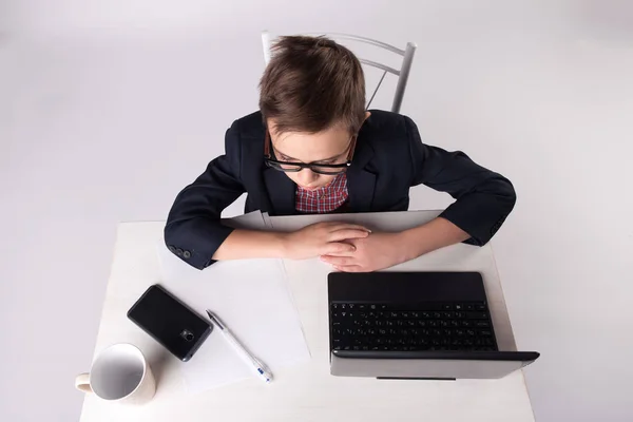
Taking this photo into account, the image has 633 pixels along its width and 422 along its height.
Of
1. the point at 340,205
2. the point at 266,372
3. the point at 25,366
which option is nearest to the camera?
the point at 266,372

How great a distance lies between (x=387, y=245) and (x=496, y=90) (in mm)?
1584

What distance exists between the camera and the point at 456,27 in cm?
233

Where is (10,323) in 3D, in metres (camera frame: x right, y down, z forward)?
(-1.12, 0.41, 1.59)

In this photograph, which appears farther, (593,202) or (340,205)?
(593,202)

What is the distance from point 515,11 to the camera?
2.40 meters

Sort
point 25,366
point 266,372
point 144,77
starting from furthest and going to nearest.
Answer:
point 144,77 > point 25,366 > point 266,372

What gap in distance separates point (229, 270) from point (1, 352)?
1181mm

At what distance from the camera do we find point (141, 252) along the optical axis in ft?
3.04

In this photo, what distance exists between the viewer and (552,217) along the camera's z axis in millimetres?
1759

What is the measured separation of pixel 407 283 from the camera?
86 centimetres

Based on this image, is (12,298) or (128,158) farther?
(128,158)

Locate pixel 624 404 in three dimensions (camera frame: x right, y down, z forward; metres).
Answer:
(0.96, 0.61, 1.36)

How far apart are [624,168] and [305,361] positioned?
1.81m

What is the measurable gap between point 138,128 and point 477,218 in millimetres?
1668

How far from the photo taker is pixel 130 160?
1.94 m

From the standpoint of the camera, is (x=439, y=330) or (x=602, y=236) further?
(x=602, y=236)

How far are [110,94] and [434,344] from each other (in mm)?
2035

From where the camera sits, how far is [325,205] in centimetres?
108

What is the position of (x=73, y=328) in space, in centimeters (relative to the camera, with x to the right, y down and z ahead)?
(-87, 42, 156)

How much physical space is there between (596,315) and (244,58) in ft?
6.31

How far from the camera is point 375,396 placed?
0.74 meters

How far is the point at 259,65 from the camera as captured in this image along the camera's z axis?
2.23m
